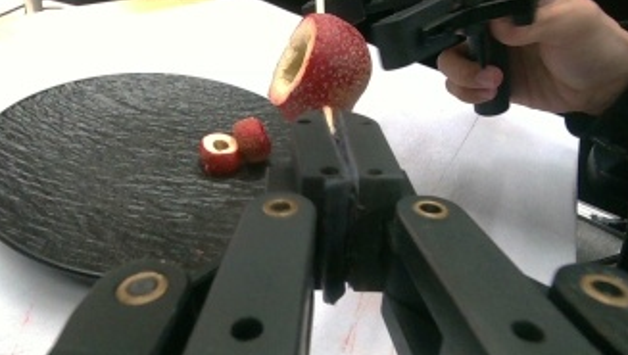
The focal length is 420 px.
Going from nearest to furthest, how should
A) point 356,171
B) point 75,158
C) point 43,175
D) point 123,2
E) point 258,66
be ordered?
point 356,171 → point 43,175 → point 75,158 → point 258,66 → point 123,2

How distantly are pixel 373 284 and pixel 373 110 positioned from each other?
0.342 m

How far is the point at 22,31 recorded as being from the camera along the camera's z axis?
39.8 cm

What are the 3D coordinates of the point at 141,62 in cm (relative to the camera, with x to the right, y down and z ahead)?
(-16.6, -11.1, 39.7)

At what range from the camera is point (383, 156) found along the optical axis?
98mm

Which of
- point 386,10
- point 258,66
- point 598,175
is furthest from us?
point 258,66

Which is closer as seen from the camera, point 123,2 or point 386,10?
point 386,10

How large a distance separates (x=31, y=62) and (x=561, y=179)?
484mm

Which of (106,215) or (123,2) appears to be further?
(123,2)

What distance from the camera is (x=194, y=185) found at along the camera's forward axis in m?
0.258

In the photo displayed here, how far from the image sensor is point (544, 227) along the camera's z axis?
32.1 centimetres

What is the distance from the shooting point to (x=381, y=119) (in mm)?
407

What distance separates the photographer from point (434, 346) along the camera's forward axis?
74 mm

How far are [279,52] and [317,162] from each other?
1.373ft

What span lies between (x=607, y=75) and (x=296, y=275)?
292 mm

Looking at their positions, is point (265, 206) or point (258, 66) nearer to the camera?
point (265, 206)

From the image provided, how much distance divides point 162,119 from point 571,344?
295 mm

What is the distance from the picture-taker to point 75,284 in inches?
7.73

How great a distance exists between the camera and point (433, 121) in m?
0.429

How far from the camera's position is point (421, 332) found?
7.8cm

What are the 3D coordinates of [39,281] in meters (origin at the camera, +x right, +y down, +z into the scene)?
(-0.131, 0.050, 0.193)

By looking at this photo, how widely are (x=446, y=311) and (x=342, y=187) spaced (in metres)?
0.036

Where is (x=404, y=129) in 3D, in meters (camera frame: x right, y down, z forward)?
(0.085, -0.045, 0.400)
